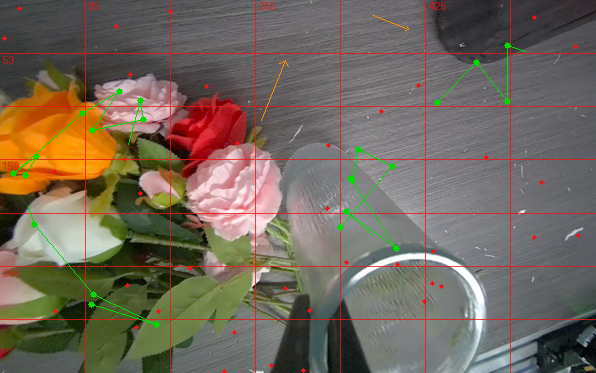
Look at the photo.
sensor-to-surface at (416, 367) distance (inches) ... 4.0
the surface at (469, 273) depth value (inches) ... 3.4
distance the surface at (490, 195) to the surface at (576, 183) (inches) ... 5.8
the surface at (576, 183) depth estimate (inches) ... 12.7
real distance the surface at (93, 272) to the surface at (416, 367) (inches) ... 9.1
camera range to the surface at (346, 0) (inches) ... 9.2
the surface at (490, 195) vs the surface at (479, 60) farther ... surface at (490, 195)
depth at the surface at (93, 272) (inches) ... 8.1
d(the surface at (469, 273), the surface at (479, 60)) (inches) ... 10.2
